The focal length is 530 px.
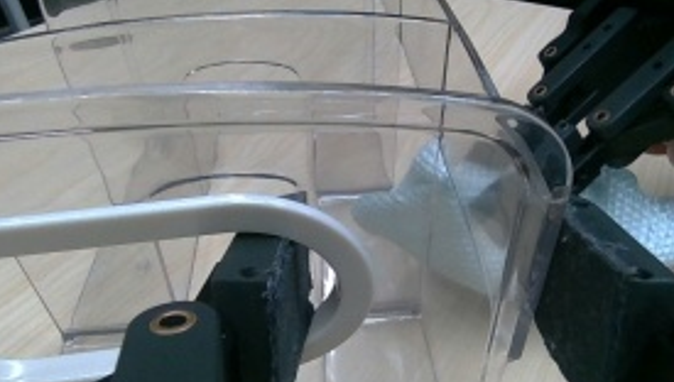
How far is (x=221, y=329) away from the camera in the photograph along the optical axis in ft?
0.234

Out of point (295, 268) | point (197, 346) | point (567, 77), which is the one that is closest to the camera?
point (197, 346)

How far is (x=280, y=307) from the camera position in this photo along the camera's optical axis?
7.7 centimetres

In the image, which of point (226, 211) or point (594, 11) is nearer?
point (226, 211)

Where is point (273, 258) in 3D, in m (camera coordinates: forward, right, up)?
(0.079, -0.009, -0.010)

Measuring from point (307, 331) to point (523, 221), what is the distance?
4.2 centimetres

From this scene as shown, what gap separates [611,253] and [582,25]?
0.472ft

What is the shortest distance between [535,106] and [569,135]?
0.028 metres

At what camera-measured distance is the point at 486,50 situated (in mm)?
412

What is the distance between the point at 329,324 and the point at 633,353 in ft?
0.158

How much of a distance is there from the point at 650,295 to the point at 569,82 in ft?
0.421

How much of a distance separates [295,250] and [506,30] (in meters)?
0.407

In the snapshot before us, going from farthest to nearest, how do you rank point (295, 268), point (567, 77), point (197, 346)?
point (567, 77)
point (295, 268)
point (197, 346)

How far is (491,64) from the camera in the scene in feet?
1.286

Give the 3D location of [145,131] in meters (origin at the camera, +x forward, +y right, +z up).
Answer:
(0.080, -0.028, 0.009)

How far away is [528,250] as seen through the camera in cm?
8.4

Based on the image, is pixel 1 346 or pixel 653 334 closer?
pixel 653 334

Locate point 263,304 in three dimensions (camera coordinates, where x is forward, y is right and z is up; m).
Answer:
(0.073, -0.010, -0.015)

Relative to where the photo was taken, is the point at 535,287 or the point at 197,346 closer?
the point at 197,346

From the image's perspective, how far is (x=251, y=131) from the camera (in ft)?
0.266

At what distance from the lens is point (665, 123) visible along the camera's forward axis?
15.1 centimetres

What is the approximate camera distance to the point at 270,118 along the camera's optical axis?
0.263 feet

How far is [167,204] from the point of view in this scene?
0.081 metres
